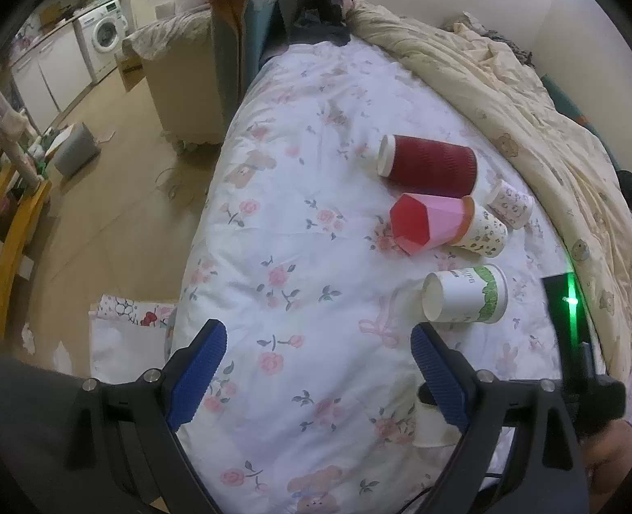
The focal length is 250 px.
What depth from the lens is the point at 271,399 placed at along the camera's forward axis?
0.594 ft

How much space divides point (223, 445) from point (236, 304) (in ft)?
0.413

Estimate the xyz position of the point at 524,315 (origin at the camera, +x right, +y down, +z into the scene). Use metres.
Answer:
(0.317, 0.090, 0.274)

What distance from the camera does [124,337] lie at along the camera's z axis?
43.6cm

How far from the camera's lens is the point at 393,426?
7.68 inches

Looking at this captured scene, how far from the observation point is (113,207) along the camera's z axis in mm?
753

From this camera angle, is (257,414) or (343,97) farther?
(343,97)

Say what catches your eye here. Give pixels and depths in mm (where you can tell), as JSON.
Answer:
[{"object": "pink paper cup", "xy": [426, 222], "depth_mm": 235}, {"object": "beige quilt", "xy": [520, 100]}, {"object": "dark red ribbed cup", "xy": [430, 165], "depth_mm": 274}]

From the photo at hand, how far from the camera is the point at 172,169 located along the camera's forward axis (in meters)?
0.845

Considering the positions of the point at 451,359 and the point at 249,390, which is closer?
the point at 451,359

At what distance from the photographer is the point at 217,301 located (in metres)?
0.209

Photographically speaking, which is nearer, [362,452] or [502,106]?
[362,452]

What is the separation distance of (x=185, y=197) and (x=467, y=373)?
947 mm

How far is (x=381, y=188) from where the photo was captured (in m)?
0.313

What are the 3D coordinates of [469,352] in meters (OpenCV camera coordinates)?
(0.184, 0.114, 0.243)

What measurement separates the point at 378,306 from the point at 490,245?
170mm

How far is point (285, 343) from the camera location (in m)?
0.212

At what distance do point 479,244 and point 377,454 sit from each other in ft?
0.868
